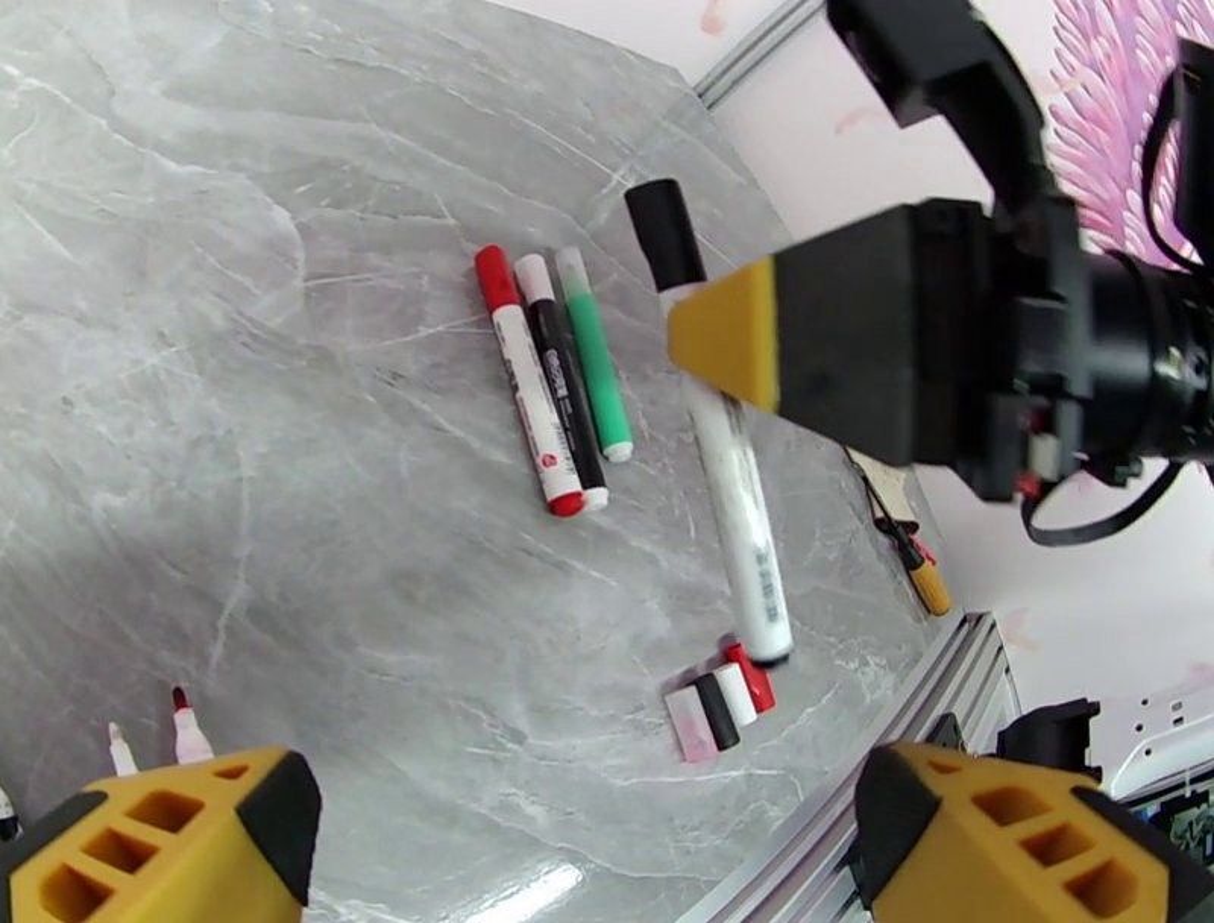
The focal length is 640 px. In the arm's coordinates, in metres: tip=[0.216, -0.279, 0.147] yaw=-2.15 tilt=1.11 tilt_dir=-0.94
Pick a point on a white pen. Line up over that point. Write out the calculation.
White pen: at (739, 509)
Going straight down, the gripper lands at: (356, 784)
Gap right in the picture: about 0.054 m
Gap up in the picture: about 0.070 m
Picture right, in the arm's axes = (cos(yaw), sin(yaw)) = (cos(-2.15), sin(-2.15)) = (-0.547, -0.837)
Picture up, in the arm's axes = (-sin(yaw), cos(yaw)) = (0.837, -0.547)
Move = gap right * picture right + gap up * picture up = 0.054 * (-0.547, -0.837) + 0.070 * (0.837, -0.547) = (0.029, -0.083) m
Target = tip + move = (0.216, -0.279) + (0.029, -0.083) = (0.245, -0.362) m
Distance to move = sqrt(0.029^2 + (-0.083)^2) = 0.088 m
Lined up to begin with (within 0.02 m)? 0.088 >= 0.02, so no
